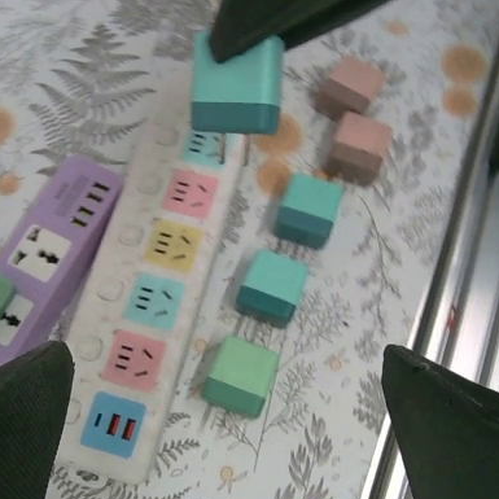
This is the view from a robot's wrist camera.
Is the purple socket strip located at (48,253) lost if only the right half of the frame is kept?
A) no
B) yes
B)
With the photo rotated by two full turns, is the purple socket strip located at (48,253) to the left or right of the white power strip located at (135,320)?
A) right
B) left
B)
